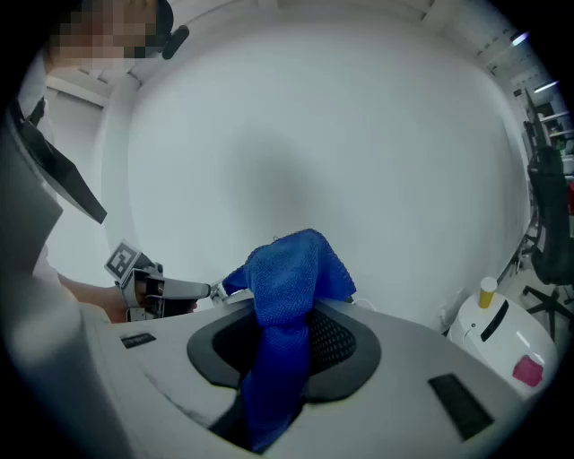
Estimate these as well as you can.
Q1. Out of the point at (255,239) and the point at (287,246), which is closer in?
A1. The point at (287,246) is the nearer one.

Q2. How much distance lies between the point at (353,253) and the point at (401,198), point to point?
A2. About 333 millimeters apart.

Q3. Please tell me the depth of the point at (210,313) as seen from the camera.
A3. Depth: 69 millimeters.

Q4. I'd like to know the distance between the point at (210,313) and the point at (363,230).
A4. 582 millimeters or so.

